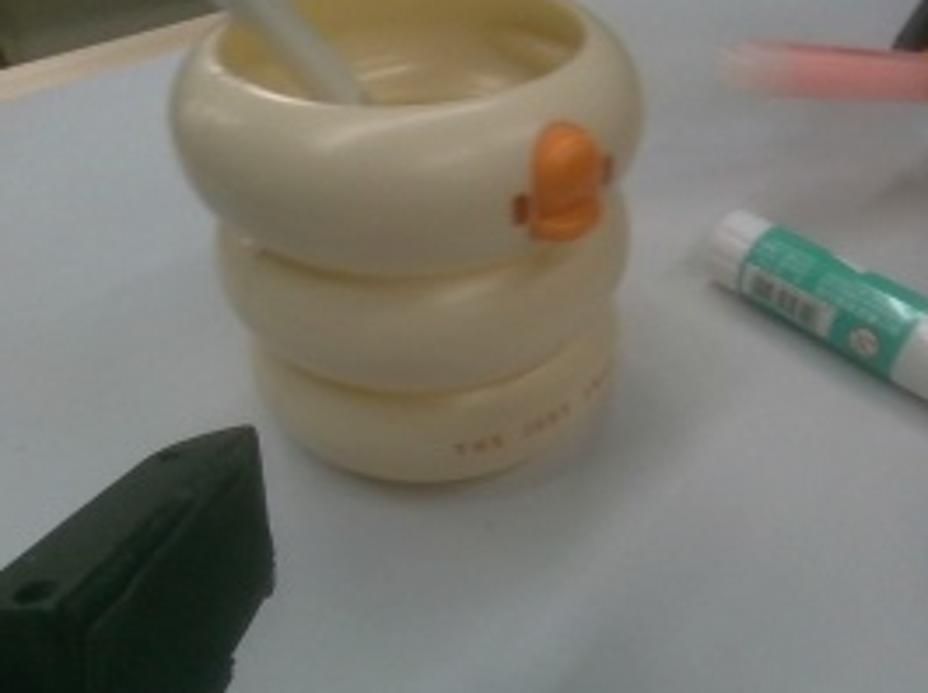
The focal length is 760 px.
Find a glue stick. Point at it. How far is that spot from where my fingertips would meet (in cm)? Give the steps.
Where the fingertips would meet: at (597, 460), depth ≈ 11.4 cm
Glue stick: at (901, 334), depth ≈ 21.5 cm
Ahead = object depth - fingertip depth = 21.5 - 11.4 = 10.1 cm
Right of the fingertips ≈ 9.5 cm
Down from the fingertips ≈ -2.9 cm
Distance = √(ahead² + right² + down²) = √(10.1² + 9.5² + (-2.9)²) = 14.2 cm
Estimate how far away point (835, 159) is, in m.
0.325
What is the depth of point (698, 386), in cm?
22.9
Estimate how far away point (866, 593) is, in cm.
18.1
